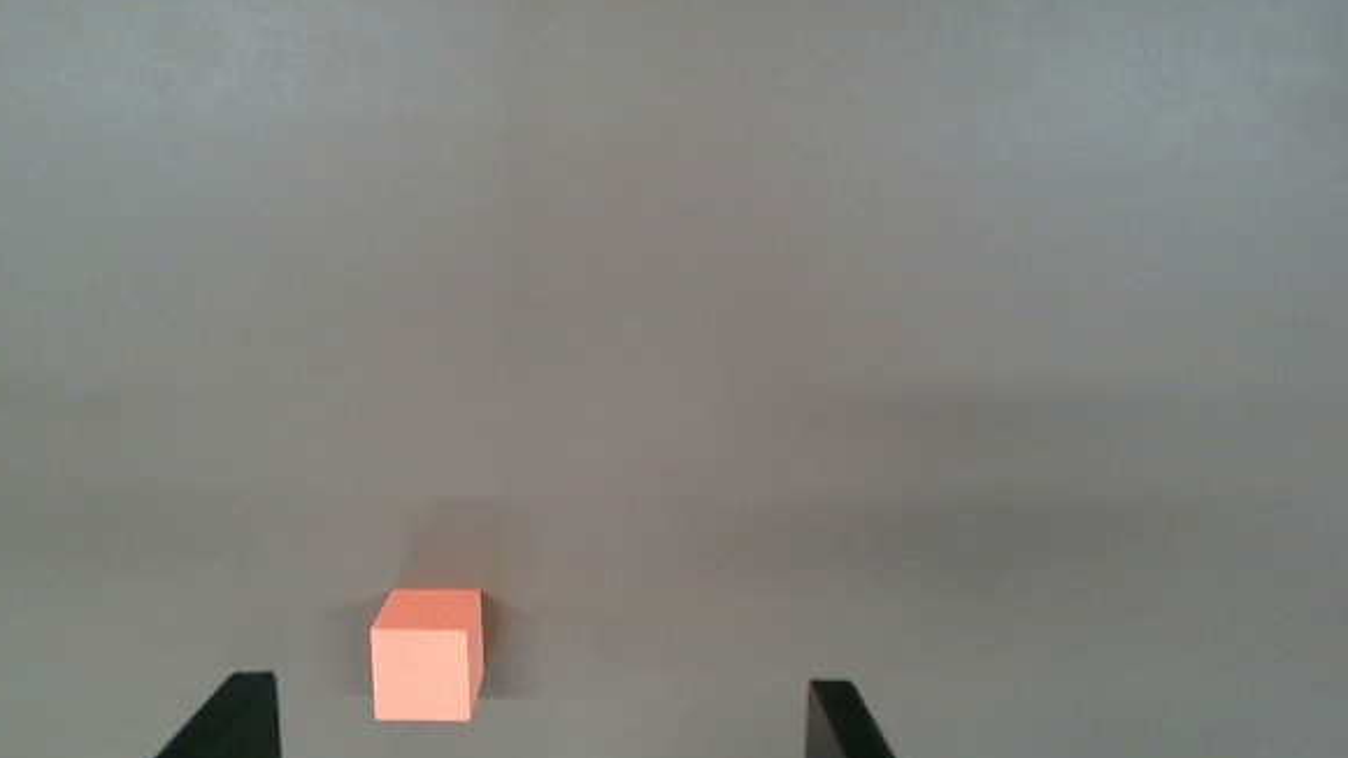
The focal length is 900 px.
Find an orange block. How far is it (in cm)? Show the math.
Position in the image: (426, 631)
Edges: (426, 591), (426, 719)
Size in pixels = 719 - 591 = 128 px
Actual size ≈ 8.0 cm
Distance from the camera = focal length · actual size / size in pixels = 900 · 8.0 / 128 = 56.2 cm
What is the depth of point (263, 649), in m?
0.617
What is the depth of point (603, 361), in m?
0.576
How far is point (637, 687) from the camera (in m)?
0.623
